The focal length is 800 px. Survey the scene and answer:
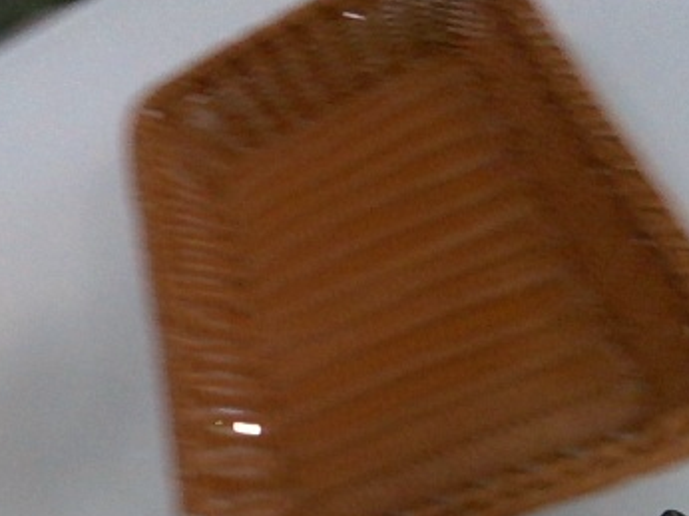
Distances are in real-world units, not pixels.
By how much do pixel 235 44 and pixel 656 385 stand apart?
306 mm

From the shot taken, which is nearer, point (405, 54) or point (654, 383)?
point (654, 383)

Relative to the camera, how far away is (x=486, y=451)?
0.37 metres

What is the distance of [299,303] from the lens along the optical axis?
443mm

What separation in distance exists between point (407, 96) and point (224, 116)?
0.378ft

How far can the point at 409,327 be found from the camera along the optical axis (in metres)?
0.41

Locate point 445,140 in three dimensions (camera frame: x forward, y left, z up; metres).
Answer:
(0.478, -0.057, 0.067)

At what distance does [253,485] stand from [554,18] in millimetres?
337

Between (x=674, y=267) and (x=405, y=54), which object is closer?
(x=674, y=267)

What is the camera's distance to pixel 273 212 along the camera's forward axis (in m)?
0.49

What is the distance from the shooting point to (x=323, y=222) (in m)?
0.47

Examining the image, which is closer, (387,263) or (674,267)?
(674,267)

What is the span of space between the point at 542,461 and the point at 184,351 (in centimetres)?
17.8

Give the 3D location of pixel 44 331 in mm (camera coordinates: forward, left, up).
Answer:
(509, 200, -48)

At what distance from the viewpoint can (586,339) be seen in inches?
15.14

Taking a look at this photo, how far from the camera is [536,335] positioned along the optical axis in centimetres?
39.3

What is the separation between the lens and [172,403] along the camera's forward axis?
36.3cm
